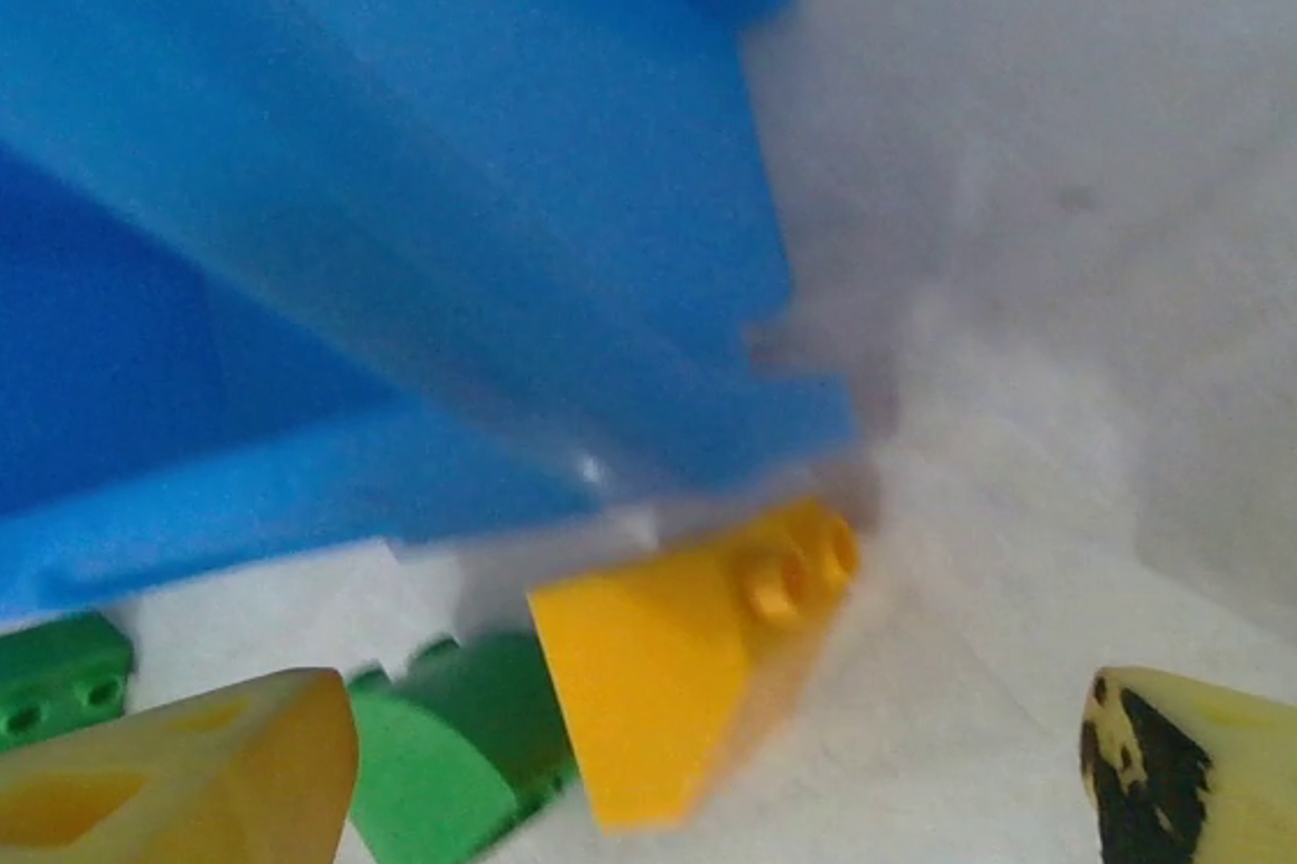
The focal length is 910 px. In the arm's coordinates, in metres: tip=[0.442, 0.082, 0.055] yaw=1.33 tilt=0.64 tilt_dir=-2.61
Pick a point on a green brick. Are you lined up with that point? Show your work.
Green brick: at (448, 751)
Going straight down, the gripper lands at: (766, 679)
Gap right in the picture ≈ -0.047 m
Gap up in the picture ≈ -0.017 m
Picture right, in the arm's axes = (cos(yaw), sin(yaw)) = (cos(1.33), sin(1.33)) = (0.238, 0.971)
Picture up, in the arm's axes = (-sin(yaw), cos(yaw)) = (-0.971, 0.238)
Move = gap right × picture right + gap up × picture up = -0.047 × (0.238, 0.971) + (-0.017) × (-0.971, 0.238) = (0.005, -0.050) m
Goal = tip + move = (0.442, 0.082) + (0.005, -0.050) = (0.447, 0.032) m
Distance to move = √(0.005² + (-0.050)²) = 0.050 m
Lined up (within 0.02 m)? 0.050 ≥ 0.02, so no
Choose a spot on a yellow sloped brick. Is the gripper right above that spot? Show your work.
Yellow sloped brick: at (679, 675)
Going straight down, the gripper lands at: (766, 679)
Gap right in the picture ≈ -0.009 m
Gap up in the picture ≈ 0.001 m
Picture right, in the arm's axes = (cos(yaw), sin(yaw)) = (cos(1.33), sin(1.33)) = (0.238, 0.971)
Picture up, in the arm's axes = (-sin(yaw), cos(yaw)) = (-0.971, 0.238)
Move = gap right × picture right + gap up × picture up = -0.009 × (0.238, 0.971) + 0.001 × (-0.971, 0.238) = (-0.003, -0.009) m
Goal = tip + move = (0.442, 0.082) + (-0.003, -0.009) = (0.439, 0.073) m
Distance to move = √((-0.003)² + (-0.009)²) = 0.009 m
Lined up (within 0.02 m)? 0.009 < 0.02, so yes
